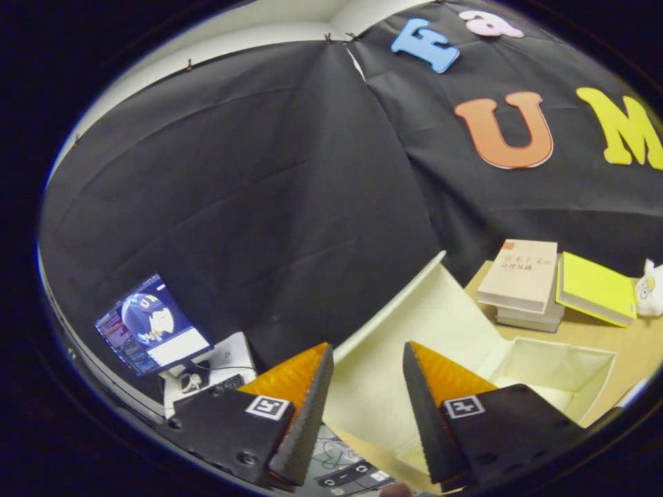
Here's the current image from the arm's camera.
distance from camera to point (x=462, y=273) = 0.855 meters
camera range to point (x=295, y=143) = 0.719 meters
depth of point (x=306, y=281) = 0.800 meters
